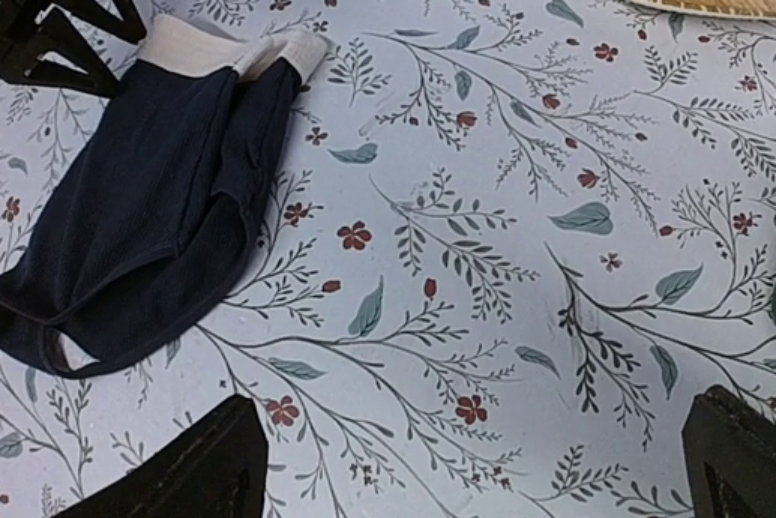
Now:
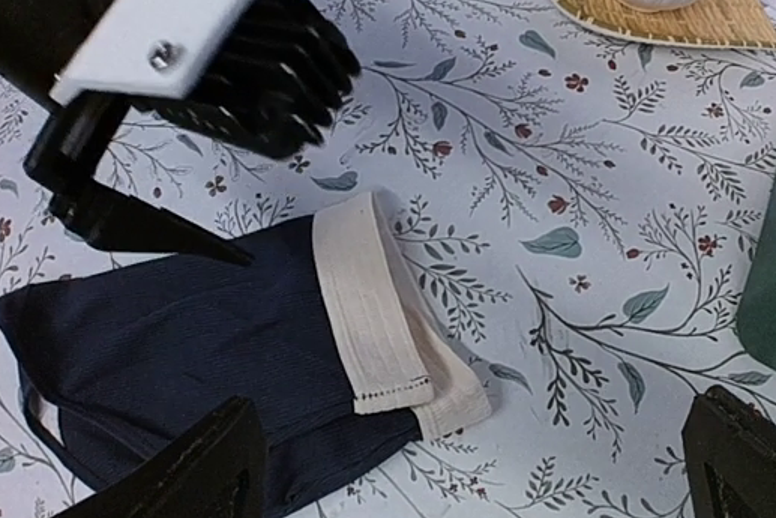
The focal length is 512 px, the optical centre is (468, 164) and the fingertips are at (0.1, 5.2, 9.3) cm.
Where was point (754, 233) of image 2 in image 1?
out of view
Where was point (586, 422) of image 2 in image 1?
[616, 409]
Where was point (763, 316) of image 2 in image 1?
out of view
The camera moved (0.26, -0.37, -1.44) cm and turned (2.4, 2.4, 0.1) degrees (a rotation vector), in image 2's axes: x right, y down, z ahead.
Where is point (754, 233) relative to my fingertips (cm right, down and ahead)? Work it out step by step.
Same point in image 1: out of view, so can't triangulate
Depth by eye ≈ 29.1 cm
Right of the camera ≈ 18.3 cm
Down from the camera ≈ 4.4 cm
Offset = (right, down, depth) − fingertips = (18.3, 4.4, 29.1) − (0.1, 5.2, 9.3) = (18.2, -0.8, 19.8) cm
Between the fingers? no
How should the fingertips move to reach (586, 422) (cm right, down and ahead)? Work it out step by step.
Same point in image 1: (616, 409)
Lens distortion: too large to triangulate
Depth by eye ≈ 22.7 cm
Right of the camera ≈ 5.8 cm
Down from the camera ≈ 12.8 cm
Offset = (right, down, depth) − fingertips = (5.8, 12.8, 22.7) − (0.1, 5.2, 9.3) = (5.7, 7.6, 13.4) cm
Between the fingers? no
